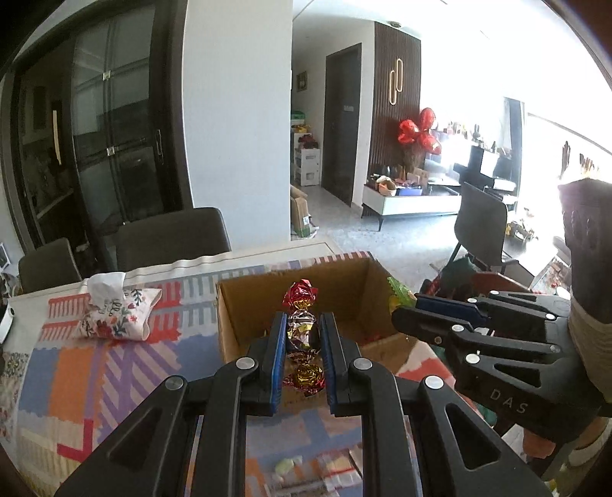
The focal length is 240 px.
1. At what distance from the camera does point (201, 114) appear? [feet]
3.2
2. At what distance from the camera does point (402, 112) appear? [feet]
6.7
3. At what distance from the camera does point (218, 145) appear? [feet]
3.7
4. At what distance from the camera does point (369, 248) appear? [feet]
6.8
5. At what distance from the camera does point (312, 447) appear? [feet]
0.8
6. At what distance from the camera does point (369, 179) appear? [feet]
7.8
